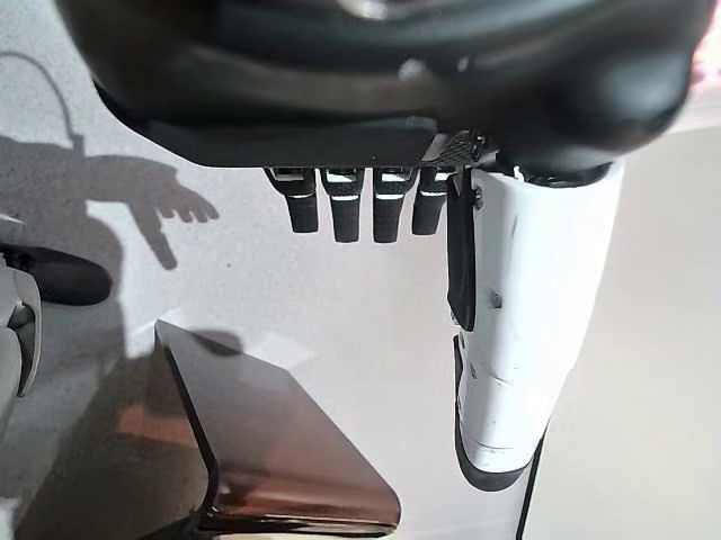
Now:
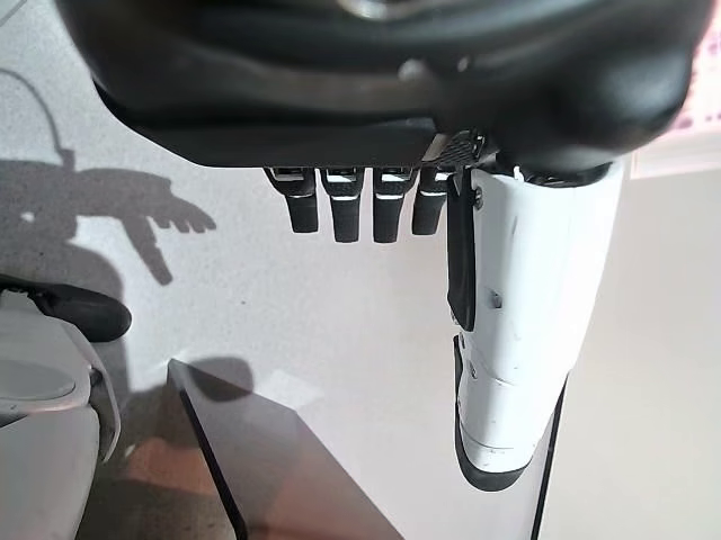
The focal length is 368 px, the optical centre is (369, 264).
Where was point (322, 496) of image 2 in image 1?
[304, 445]
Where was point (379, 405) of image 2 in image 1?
[372, 365]
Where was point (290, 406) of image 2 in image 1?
[282, 366]
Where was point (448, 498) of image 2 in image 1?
[444, 453]
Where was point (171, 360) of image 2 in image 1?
[158, 321]
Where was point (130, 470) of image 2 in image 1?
[123, 425]
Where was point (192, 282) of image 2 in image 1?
[174, 245]
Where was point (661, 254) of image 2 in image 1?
[662, 212]
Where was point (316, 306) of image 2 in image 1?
[304, 268]
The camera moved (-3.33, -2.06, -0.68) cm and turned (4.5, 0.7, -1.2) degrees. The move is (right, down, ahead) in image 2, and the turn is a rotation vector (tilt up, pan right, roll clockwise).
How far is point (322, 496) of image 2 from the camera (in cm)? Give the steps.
In image 1: (304, 445)
Lens distortion: small
With the camera's turn undone = (304, 445) rotated by (-4.5, -0.7, 1.2) degrees = (292, 481)
Shift in x = 292 - 322 = -30 px
Pixels from centre = 292 - 369 = -77 px
Depth = (focal length * move right - pixels from centre * move ahead) / shift = (368 * (-3.33) - (-77) * (-0.68)) / (-30) = (-1225.44 - 52.36) / (-30) = -1277.8 / (-30) = 42.6 cm
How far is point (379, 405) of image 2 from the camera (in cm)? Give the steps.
In image 1: (372, 365)
Lens distortion: small
With the camera's turn undone = (372, 365) rotated by (-4.5, -0.7, 1.2) degrees = (365, 397)
Shift in x = 365 - 379 = -14 px
Pixels from centre = 365 - 369 = -4 px
Depth = (focal length * move right - pixels from centre * move ahead) / shift = (368 * (-3.33) - (-4) * (-0.68)) / (-14) = (-1225.44 - 2.72) / (-14) = -1228.16 / (-14) = 87.7 cm
